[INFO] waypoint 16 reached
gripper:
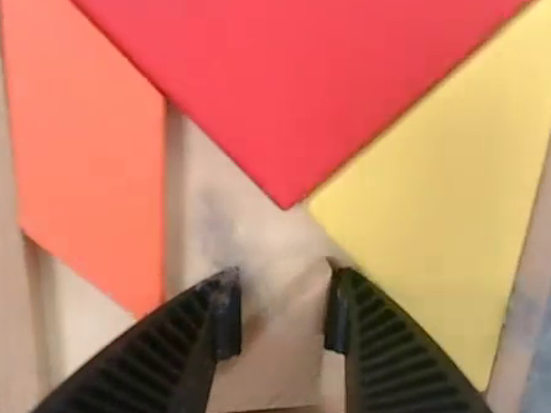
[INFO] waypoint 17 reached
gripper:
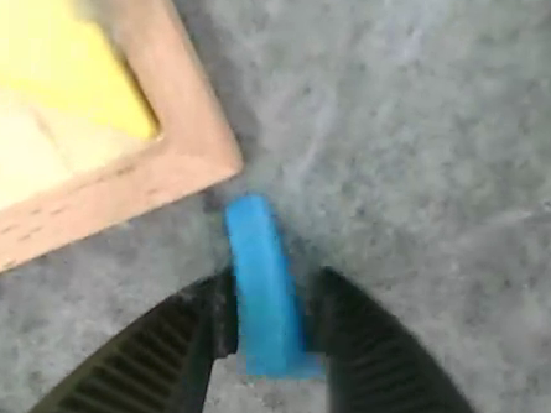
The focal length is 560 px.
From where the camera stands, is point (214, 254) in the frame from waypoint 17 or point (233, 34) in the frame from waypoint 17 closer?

Point (233, 34) in the frame from waypoint 17

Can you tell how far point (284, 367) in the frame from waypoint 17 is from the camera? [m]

0.121 m

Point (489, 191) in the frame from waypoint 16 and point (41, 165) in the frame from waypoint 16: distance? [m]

0.093 m

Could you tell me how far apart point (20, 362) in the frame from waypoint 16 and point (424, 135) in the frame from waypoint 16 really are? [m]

0.096 m

